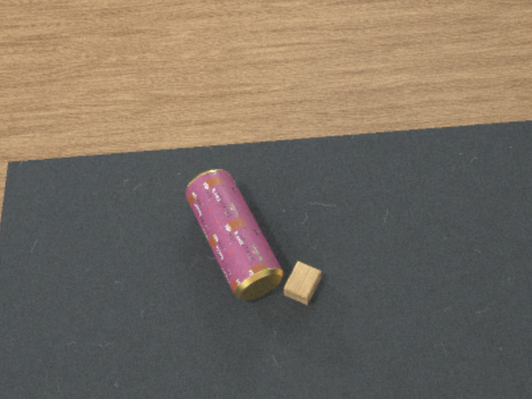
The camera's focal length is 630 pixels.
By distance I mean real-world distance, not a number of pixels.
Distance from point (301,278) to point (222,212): 10.3 centimetres
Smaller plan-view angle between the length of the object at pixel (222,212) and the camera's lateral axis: 65 deg
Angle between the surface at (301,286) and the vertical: 89 deg
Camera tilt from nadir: 30 deg
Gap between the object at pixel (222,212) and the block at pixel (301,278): 0.6 centimetres
